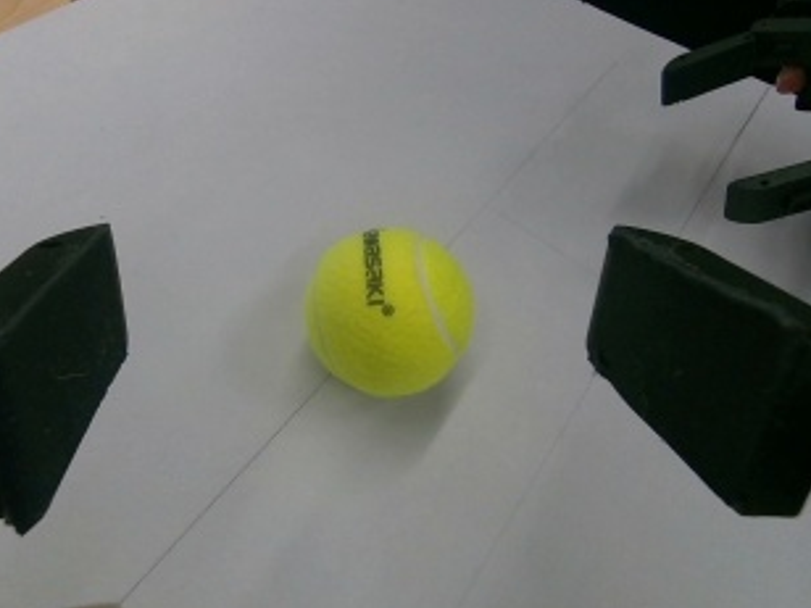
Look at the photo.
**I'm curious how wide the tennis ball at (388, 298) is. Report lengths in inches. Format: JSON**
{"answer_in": 2.4}

